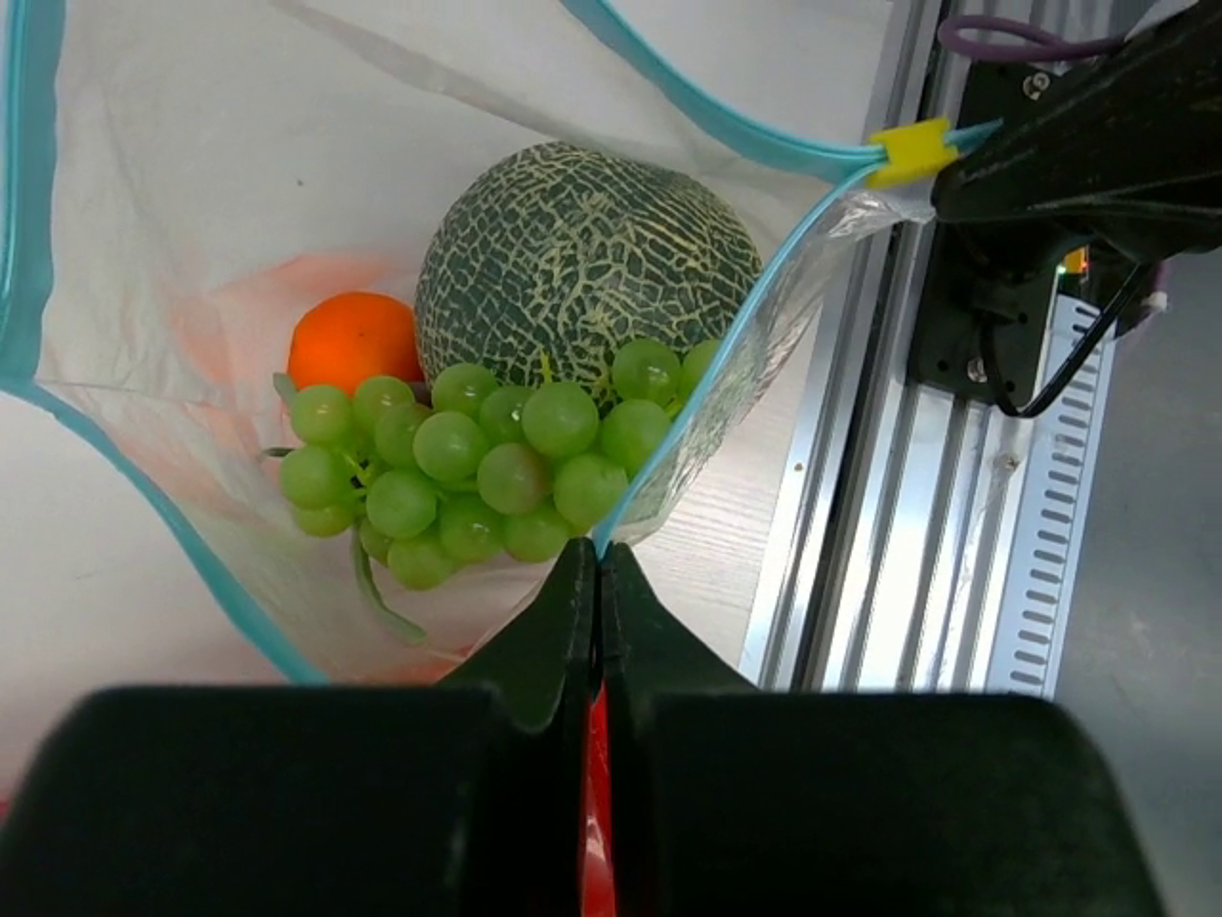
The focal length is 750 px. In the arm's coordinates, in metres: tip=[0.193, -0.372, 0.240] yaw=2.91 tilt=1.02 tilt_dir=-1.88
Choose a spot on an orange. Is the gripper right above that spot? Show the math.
Orange: pixel (379, 335)
Going straight down, the gripper lands at: (553, 570)
Gap right in the picture ≈ -0.074 m
Gap up in the picture ≈ 0.090 m
Picture right, in the arm's axes = (cos(yaw), sin(yaw)) = (cos(2.91), sin(2.91)) = (-0.973, 0.230)
Picture up, in the arm's axes = (-sin(yaw), cos(yaw)) = (-0.230, -0.973)
Move = gap right × picture right + gap up × picture up = -0.074 × (-0.973, 0.230) + 0.090 × (-0.230, -0.973) = (0.051, -0.105) m
New position = tip + move = (0.193, -0.372) + (0.051, -0.105) = (0.244, -0.477) m
Length of the move = √(0.051² + (-0.105)²) = 0.117 m
Lined up (within 0.02 m)? 0.117 ≥ 0.02, so no
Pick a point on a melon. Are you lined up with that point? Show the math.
Melon: pixel (575, 253)
Going straight down, the gripper lands at: (553, 570)
Gap right in the picture ≈ -0.004 m
Gap up in the picture ≈ 0.083 m
Picture right, in the arm's axes = (cos(yaw), sin(yaw)) = (cos(2.91), sin(2.91)) = (-0.973, 0.230)
Picture up, in the arm's axes = (-sin(yaw), cos(yaw)) = (-0.230, -0.973)
Move = gap right × picture right + gap up × picture up = -0.004 × (-0.973, 0.230) + 0.083 × (-0.230, -0.973) = (-0.015, -0.082) m
New position = tip + move = (0.193, -0.372) + (-0.015, -0.082) = (0.178, -0.454) m
Length of the move = √((-0.015)² + (-0.082)²) = 0.083 m
Lined up (within 0.02 m)? 0.083 ≥ 0.02, so no
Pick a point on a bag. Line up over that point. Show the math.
Bag: pixel (226, 163)
Going straight down, the gripper lands at: (553, 570)
Gap right in the picture ≈ -0.170 m
Gap up in the picture ≈ 0.203 m
Picture right, in the arm's axes = (cos(yaw), sin(yaw)) = (cos(2.91), sin(2.91)) = (-0.973, 0.230)
Picture up, in the arm's axes = (-sin(yaw), cos(yaw)) = (-0.230, -0.973)
Move = gap right × picture right + gap up × picture up = -0.170 × (-0.973, 0.230) + 0.203 × (-0.230, -0.973) = (0.119, -0.237) m
New position = tip + move = (0.193, -0.372) + (0.119, -0.237) = (0.312, -0.609) m
Length of the move = √(0.119² + (-0.237)²) = 0.265 m
Lined up before moving (within 0.02 m)? 0.265 ≥ 0.02, so no
